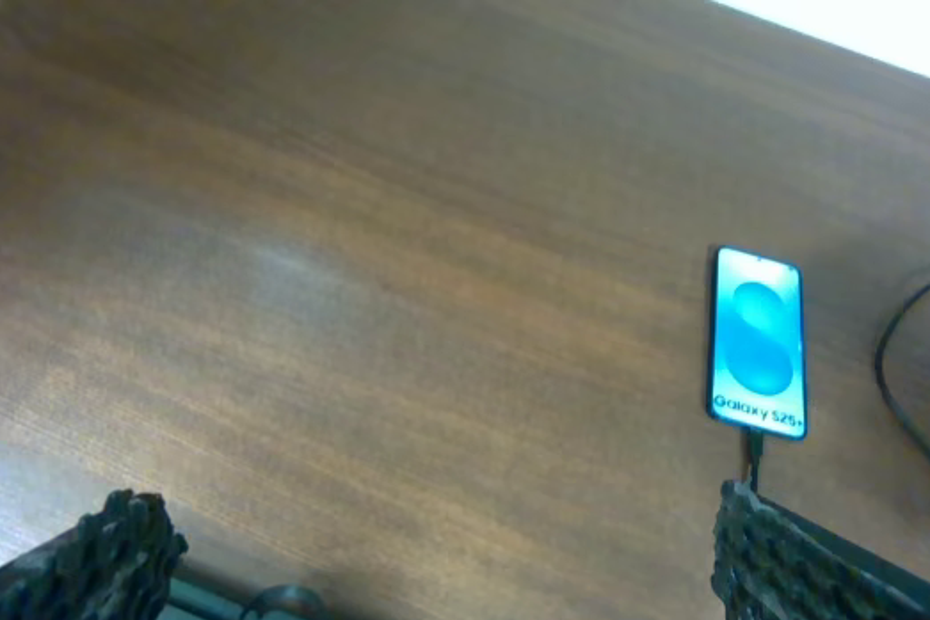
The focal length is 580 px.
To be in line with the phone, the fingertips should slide 23.8 cm to the right.
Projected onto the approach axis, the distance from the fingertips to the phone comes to 30.8 cm.
